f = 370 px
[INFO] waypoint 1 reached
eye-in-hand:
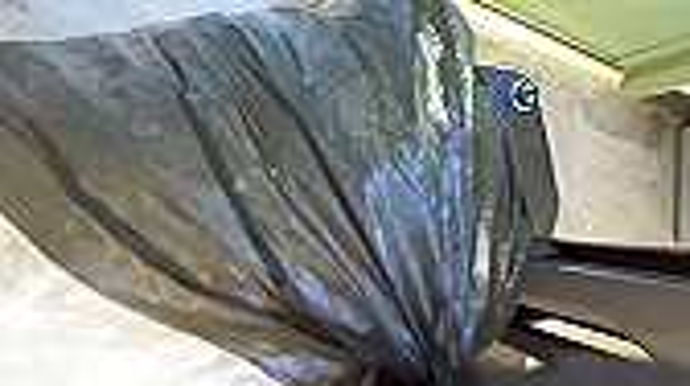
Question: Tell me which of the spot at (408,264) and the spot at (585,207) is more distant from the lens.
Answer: The spot at (585,207)

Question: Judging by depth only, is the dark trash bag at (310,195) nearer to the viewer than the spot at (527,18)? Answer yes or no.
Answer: Yes

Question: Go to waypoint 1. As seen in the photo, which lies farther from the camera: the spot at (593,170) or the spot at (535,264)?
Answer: The spot at (593,170)

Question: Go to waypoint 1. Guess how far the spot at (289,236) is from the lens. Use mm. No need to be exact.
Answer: 133 mm

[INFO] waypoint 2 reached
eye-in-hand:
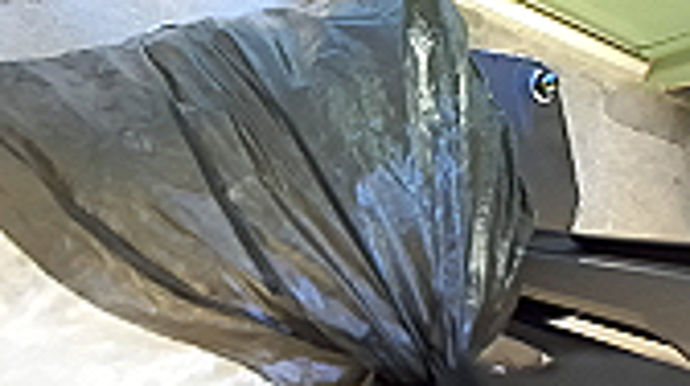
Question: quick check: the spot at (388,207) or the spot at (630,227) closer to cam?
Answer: The spot at (388,207)

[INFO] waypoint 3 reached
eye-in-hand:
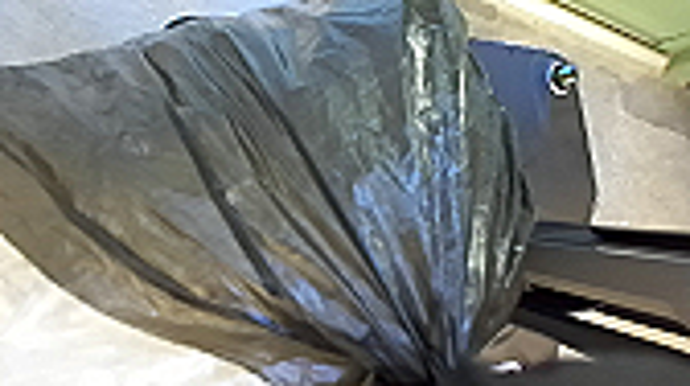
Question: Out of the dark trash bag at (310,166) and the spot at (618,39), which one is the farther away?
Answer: The spot at (618,39)

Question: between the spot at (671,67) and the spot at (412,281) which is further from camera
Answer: The spot at (671,67)

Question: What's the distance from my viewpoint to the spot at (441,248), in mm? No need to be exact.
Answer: 124 mm

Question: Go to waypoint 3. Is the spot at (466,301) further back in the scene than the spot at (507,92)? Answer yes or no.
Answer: No

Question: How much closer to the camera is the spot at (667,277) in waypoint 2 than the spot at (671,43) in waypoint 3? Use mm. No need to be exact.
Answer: 926 mm

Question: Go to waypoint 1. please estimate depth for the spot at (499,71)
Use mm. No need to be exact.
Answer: 623 mm

